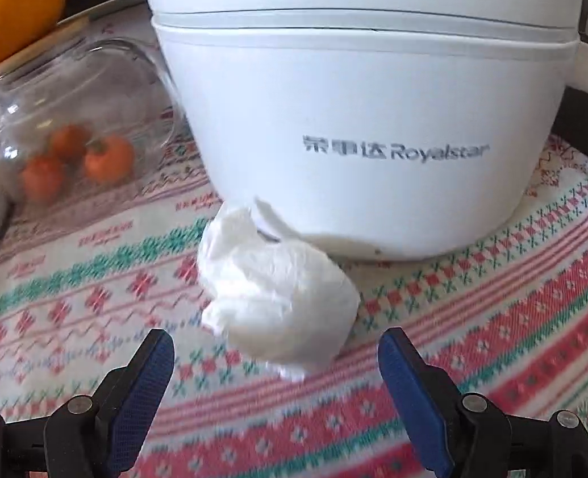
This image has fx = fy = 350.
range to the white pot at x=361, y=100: 3.9 in.
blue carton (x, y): No blue carton in this image.
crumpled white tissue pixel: x=275, y=293
